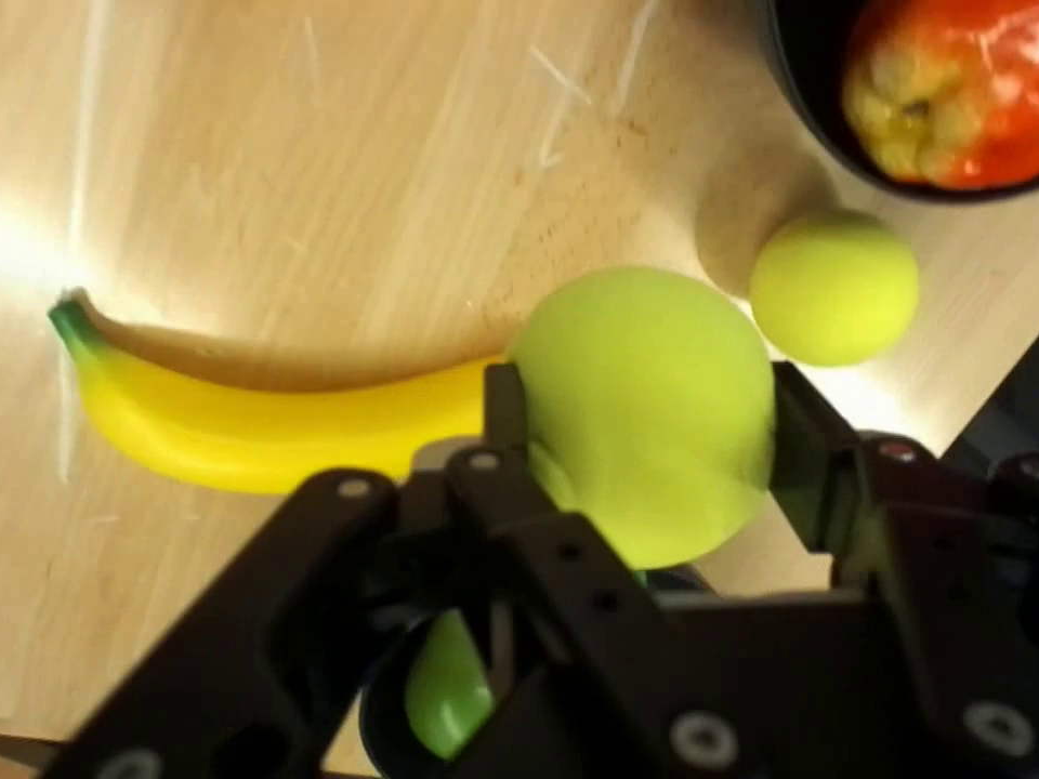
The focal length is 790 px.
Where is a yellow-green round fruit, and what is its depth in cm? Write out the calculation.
Location: (836, 277)
Opposite edges: (834, 211), (834, 366)
Span in pixels = 366 − 211 = 155 px
Real span ≈ 5.6 cm
Distance = focal length × real span / span in pixels = 790 × 5.6 / 155 = 28.5 cm
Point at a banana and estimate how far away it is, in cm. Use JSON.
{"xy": [234, 439], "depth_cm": 28.4}
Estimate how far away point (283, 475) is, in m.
0.288
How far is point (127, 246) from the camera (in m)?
0.276
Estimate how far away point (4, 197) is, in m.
0.261
